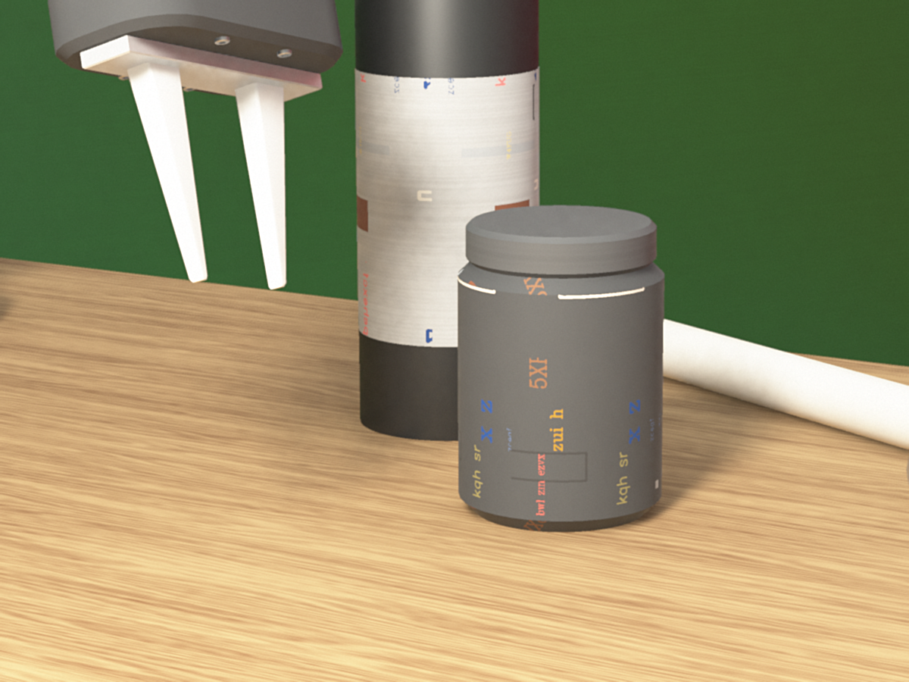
Prompt: how much further back is the spot at pixel (672, 333) compared to the spot at pixel (114, 517)
Use mm. Return JSON.
Response: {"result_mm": 194}

Prompt: Estimate the camera's range to the spot at pixel (380, 308). Use mm. Return JSON.
Response: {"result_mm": 1103}

Prompt: Give the depth of the jar located at (560, 367) relative to the camera. Use mm. Return JSON.
Response: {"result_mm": 957}

Prompt: Please tell me the depth of the spot at pixel (389, 266) as seen from the camera. Use mm. Return JSON.
Response: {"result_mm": 1096}

Prompt: For this image, determine the depth of the spot at pixel (901, 537). Use mm. Return JSON.
Response: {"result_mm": 968}

Prompt: What's the depth of the spot at pixel (616, 412) in this frame in mm? Return JSON.
Response: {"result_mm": 965}

Prompt: How far away does the spot at pixel (475, 178) sit from the point where this was shot in mm? Return JSON.
Response: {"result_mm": 1081}

Prompt: Taking depth into account, what's the distance between the jar located at (560, 367) and the spot at pixel (901, 537) in mm? Return JSON.
Response: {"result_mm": 138}

